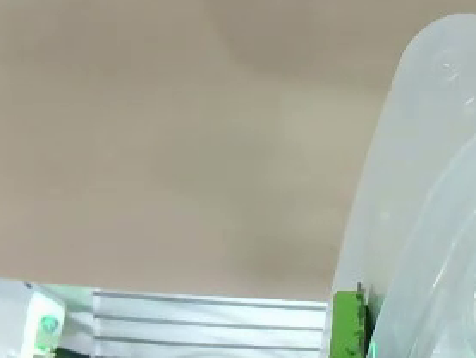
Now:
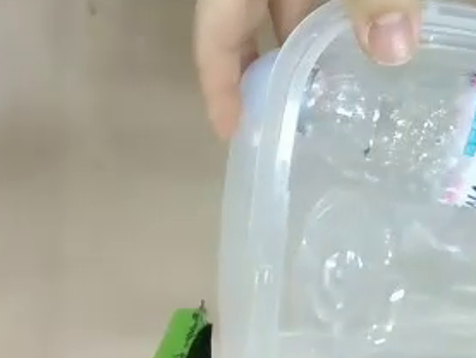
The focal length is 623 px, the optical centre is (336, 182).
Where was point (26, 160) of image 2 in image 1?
out of view
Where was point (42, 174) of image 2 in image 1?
out of view
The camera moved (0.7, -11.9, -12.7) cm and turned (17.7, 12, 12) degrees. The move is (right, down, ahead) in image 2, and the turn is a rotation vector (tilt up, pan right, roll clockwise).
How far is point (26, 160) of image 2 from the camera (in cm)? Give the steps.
Same point in image 1: out of view, so can't triangulate
Estimated depth ≈ 33.1 cm
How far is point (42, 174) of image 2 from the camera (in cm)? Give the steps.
Same point in image 1: out of view, so can't triangulate
Estimated depth ≈ 33.7 cm
